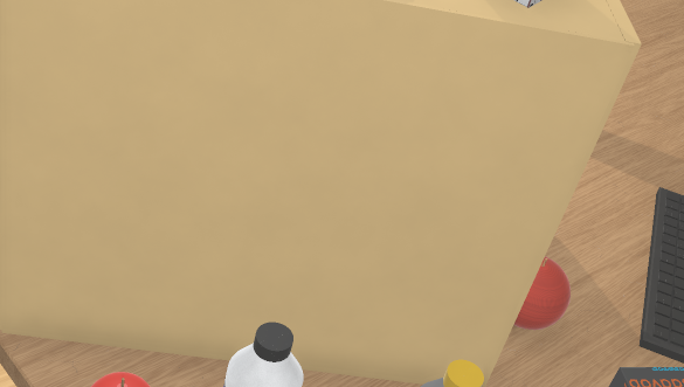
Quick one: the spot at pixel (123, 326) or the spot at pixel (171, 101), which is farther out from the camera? The spot at pixel (123, 326)
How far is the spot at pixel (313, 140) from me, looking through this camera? 779 millimetres
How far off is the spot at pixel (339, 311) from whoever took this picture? 901 millimetres
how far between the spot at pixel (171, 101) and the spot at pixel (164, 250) 155 millimetres
